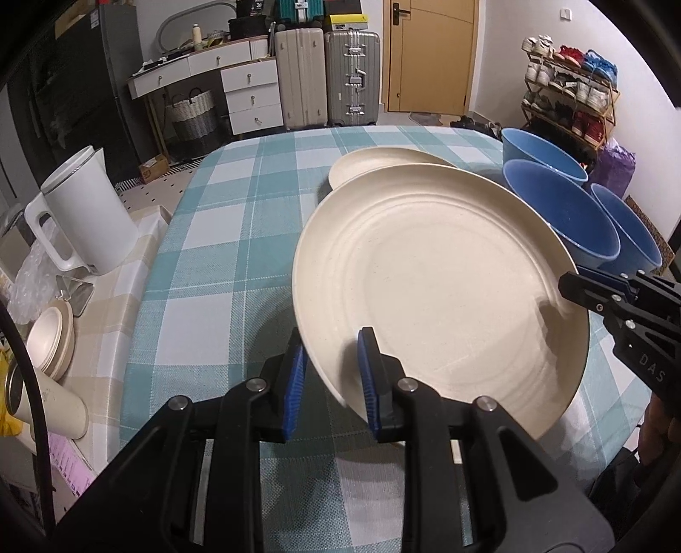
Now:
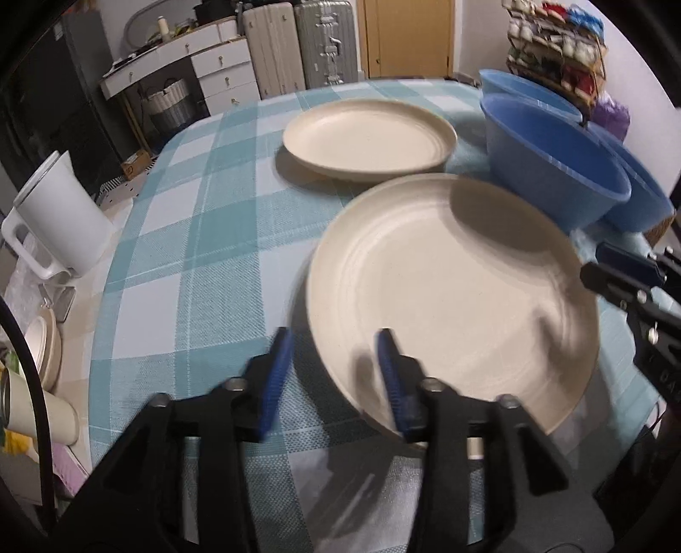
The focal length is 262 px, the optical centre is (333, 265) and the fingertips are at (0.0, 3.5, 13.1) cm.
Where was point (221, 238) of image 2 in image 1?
[273, 265]
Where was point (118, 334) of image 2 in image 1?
[161, 341]
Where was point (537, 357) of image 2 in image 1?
[524, 366]
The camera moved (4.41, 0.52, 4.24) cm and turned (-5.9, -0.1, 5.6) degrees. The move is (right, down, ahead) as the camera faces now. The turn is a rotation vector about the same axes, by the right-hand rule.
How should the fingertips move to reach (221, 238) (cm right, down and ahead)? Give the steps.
Same point in image 1: (273, 265)
Lens distortion: too large to triangulate
Depth ≈ 24.8 cm
Right of the camera ≈ -11.5 cm
Down from the camera ≈ -2.7 cm
From the fingertips = (right, down, depth) − fingertips = (-11.5, -2.7, 24.8) − (0.0, 3.5, 13.1) = (-11.5, -6.2, 11.7) cm
Would the fingertips close on that exact spot? no
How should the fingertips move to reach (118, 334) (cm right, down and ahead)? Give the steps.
Same point in image 1: (161, 341)
Lens distortion: too large to triangulate
Depth ≈ 18.9 cm
Right of the camera ≈ -21.8 cm
Down from the camera ≈ 7.0 cm
From the fingertips = (right, down, depth) − fingertips = (-21.8, 7.0, 18.9) − (0.0, 3.5, 13.1) = (-21.8, 3.5, 5.8) cm
Would the fingertips close on that exact spot? no
